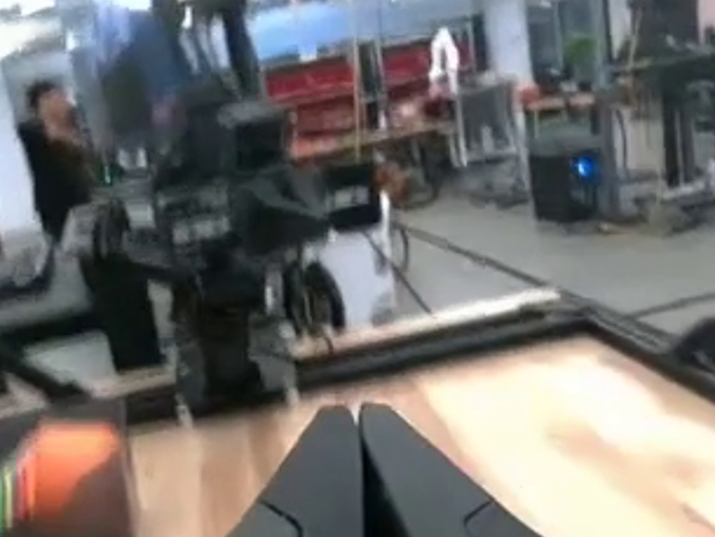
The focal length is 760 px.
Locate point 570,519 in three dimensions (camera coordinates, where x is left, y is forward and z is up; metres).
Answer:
(-0.138, 0.509, -0.165)

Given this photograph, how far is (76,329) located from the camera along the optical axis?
120.1cm

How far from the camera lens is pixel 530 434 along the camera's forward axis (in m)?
0.639

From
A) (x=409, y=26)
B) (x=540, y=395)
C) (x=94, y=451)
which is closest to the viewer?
(x=94, y=451)

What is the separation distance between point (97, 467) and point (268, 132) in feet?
0.959

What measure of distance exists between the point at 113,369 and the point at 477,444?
27.81 inches

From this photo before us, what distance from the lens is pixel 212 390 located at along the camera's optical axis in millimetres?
770

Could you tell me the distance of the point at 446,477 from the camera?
8.3cm

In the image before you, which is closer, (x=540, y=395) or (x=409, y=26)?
(x=540, y=395)

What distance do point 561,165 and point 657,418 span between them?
4.943 m

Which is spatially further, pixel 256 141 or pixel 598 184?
pixel 598 184

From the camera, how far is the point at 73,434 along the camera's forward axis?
534mm

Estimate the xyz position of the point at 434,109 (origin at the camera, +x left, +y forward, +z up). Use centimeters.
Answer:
(-50.3, 532.2, 107.7)

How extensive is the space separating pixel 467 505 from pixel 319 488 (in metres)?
0.015

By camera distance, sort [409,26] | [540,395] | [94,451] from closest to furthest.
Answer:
[94,451] → [540,395] → [409,26]

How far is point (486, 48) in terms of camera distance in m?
5.354

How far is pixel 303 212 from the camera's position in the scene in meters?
0.599

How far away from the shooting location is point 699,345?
711mm

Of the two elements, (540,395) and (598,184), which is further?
(598,184)

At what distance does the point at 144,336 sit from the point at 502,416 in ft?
2.070

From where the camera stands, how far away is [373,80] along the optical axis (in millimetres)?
5137

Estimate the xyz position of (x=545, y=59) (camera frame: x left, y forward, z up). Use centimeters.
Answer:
(-124.1, 539.7, 140.3)

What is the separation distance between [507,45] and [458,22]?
0.385 metres
